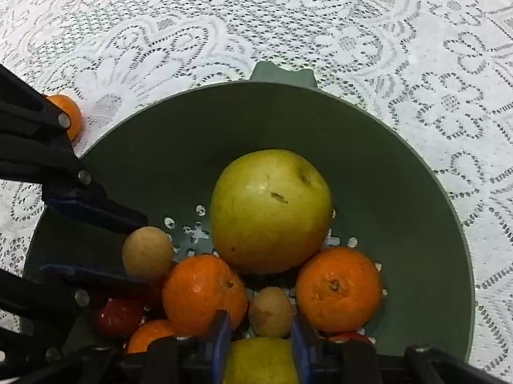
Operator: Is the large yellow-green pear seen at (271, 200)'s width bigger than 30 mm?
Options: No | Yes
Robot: Yes
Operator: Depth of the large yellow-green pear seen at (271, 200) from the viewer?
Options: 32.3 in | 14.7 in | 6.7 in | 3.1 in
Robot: 6.7 in
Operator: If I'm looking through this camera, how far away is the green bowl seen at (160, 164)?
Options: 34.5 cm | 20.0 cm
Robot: 20.0 cm
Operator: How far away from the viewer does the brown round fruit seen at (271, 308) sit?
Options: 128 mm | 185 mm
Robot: 185 mm
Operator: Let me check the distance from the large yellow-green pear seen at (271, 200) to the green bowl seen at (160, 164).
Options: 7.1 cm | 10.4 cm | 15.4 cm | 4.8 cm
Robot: 7.1 cm
